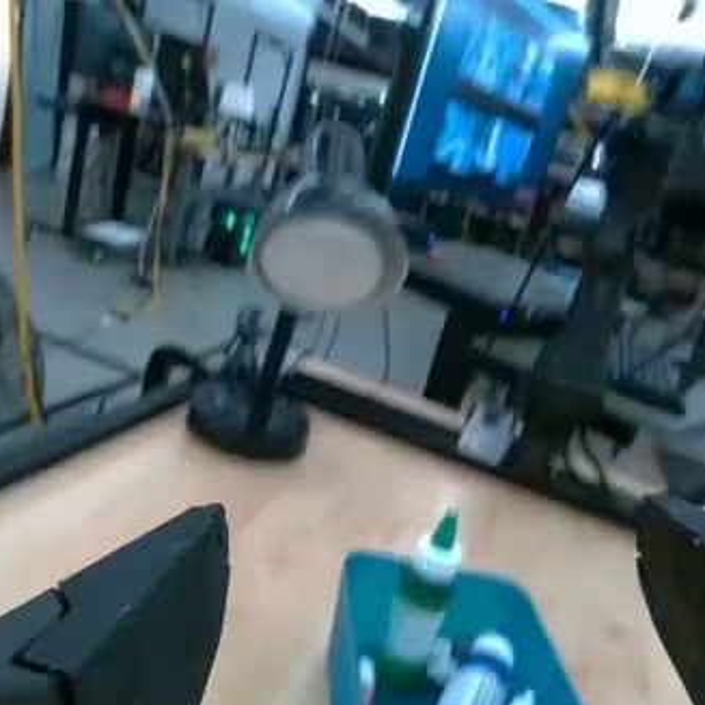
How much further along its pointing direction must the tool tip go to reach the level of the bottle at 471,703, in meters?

0.206 meters

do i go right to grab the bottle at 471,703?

Yes

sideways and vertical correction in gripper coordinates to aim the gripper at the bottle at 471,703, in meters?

0.048 meters right and 0.236 meters down

